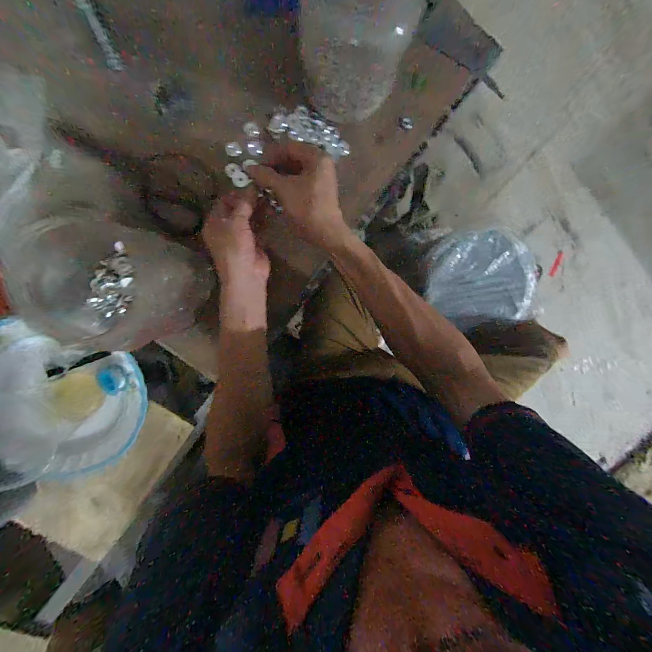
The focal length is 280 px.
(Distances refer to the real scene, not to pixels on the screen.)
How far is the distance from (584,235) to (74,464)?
1601mm

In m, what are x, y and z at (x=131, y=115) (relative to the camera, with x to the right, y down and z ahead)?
(-0.275, -0.298, 0.391)

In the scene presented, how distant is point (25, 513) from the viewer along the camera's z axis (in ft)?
1.523

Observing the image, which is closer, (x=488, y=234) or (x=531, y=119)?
(x=488, y=234)

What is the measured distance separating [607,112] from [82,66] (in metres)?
1.435

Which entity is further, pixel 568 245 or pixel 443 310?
pixel 568 245

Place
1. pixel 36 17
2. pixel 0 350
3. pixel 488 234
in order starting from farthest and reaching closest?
1. pixel 488 234
2. pixel 0 350
3. pixel 36 17

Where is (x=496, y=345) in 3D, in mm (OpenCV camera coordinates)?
(437, 51, 707)

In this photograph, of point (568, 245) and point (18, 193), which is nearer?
point (18, 193)

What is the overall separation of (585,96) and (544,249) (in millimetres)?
546

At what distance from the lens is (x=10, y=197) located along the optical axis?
374mm

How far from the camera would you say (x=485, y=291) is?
71.5 centimetres

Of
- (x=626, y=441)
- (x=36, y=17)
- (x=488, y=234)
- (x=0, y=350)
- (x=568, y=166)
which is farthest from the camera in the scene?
(x=626, y=441)

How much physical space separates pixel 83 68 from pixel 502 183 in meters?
1.216

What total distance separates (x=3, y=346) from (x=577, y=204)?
162.1 cm

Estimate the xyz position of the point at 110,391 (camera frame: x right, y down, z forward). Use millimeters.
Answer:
(-326, 98, 418)

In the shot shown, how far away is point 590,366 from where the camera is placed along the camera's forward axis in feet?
4.143

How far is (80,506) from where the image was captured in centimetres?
47.3

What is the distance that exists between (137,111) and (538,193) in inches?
55.93

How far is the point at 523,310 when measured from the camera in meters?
0.722

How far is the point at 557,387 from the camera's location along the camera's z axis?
130.0cm

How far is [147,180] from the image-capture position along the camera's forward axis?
39.1cm

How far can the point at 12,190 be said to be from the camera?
37.5cm
